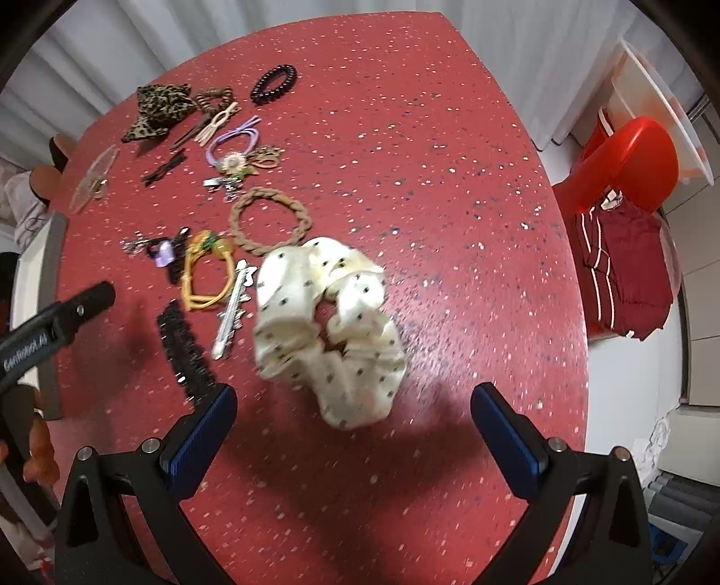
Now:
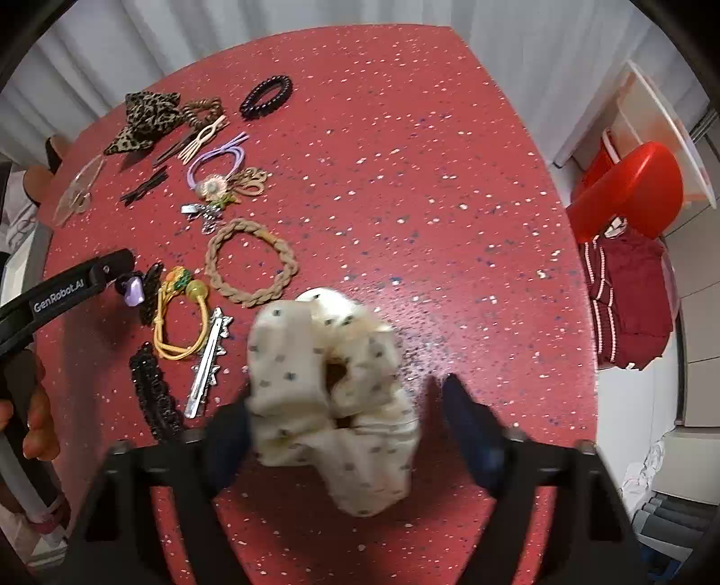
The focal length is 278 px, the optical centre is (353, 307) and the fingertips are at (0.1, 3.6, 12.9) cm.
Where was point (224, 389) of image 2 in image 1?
[248, 331]
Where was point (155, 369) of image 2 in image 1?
[183, 322]
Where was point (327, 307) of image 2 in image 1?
[324, 251]
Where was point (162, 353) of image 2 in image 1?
[190, 304]
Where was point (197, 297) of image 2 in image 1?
[224, 253]
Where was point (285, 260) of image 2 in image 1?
[301, 217]
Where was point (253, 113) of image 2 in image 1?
[263, 99]
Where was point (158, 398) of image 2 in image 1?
[186, 346]
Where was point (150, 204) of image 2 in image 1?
[172, 182]
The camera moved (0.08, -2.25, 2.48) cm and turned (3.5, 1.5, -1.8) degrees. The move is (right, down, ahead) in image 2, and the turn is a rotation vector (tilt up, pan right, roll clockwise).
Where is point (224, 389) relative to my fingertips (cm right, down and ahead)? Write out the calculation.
Match in image 1: (248, 331)
Lens distortion: too large to triangulate
Estimated depth ≈ 13.6 cm
Right of the camera ≈ -7.1 cm
Down from the camera ≈ 4.5 cm
From the fingertips = (right, down, depth) - fingertips = (-7.1, 4.5, 13.6) - (0.1, 3.6, 12.9) = (-7.2, 0.9, 0.7) cm
Would the fingertips close on that exact spot? no
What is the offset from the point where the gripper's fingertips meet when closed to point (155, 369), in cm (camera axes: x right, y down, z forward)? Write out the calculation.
Match in image 1: (183, 322)
Lens distortion: too large to triangulate
Estimated depth ≈ 13.7 cm
Right of the camera ≈ -12.2 cm
Down from the camera ≈ 3.8 cm
From the fingertips = (right, down, depth) - fingertips = (-12.2, 3.8, 13.7) - (0.1, 3.6, 12.9) = (-12.3, 0.2, 0.8) cm
Would the fingertips close on that exact spot? no
